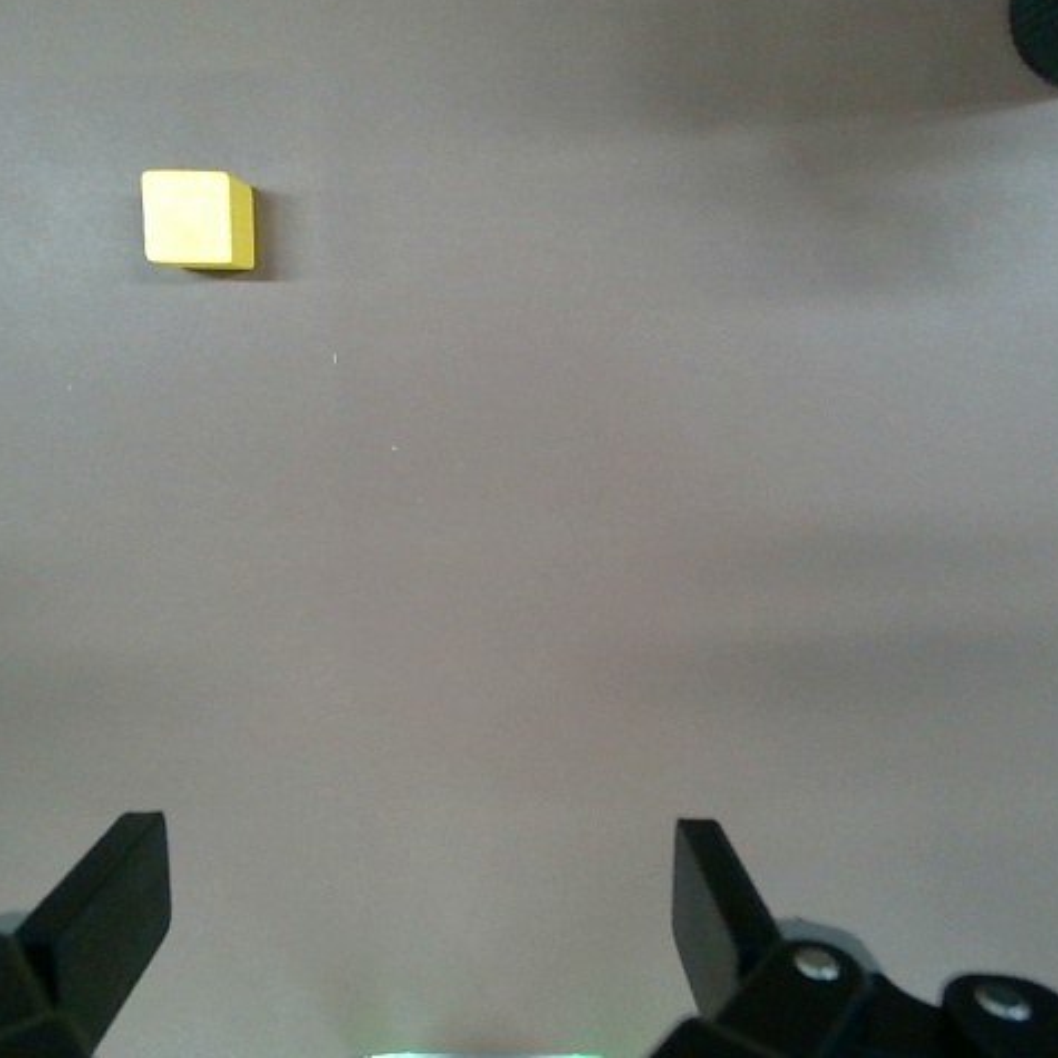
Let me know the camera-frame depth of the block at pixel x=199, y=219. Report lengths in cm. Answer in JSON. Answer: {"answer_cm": 47.8}
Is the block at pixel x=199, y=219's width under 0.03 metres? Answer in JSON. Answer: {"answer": false}
